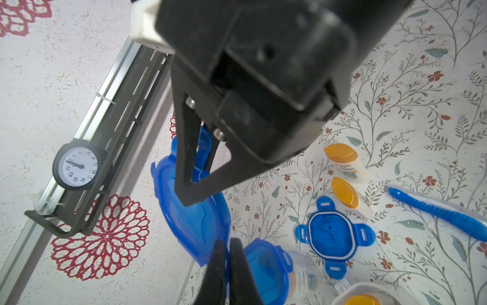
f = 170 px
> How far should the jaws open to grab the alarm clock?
About 3.3 inches.
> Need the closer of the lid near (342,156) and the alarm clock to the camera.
The lid.
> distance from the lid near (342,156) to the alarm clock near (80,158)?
About 18.5 inches.
